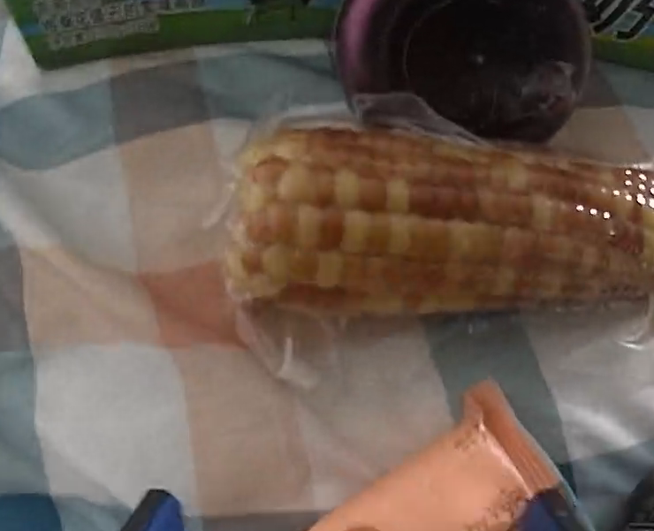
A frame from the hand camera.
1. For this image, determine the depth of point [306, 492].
It's roughly 12.3 cm from the lens.
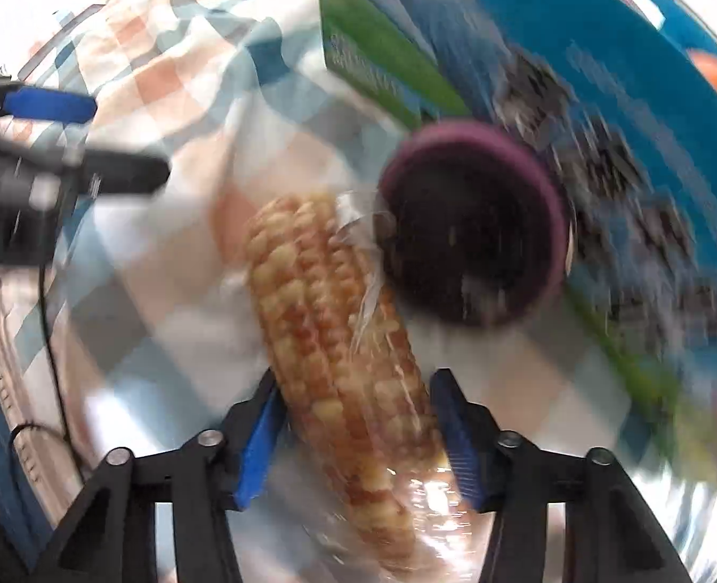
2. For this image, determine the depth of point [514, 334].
It's roughly 13.4 cm from the lens.
